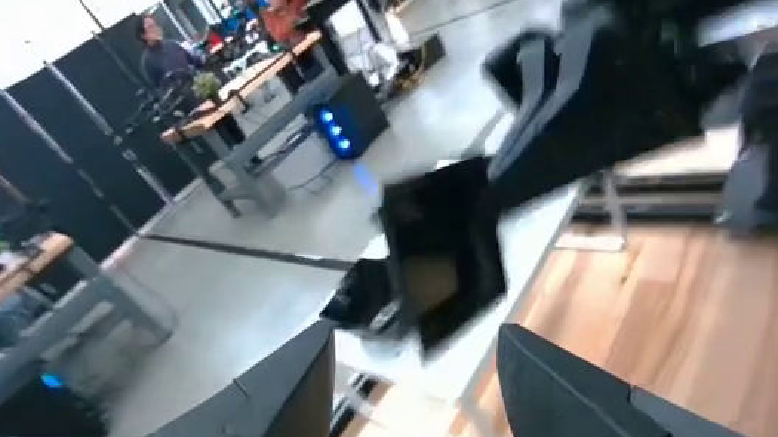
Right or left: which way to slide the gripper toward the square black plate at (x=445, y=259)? right
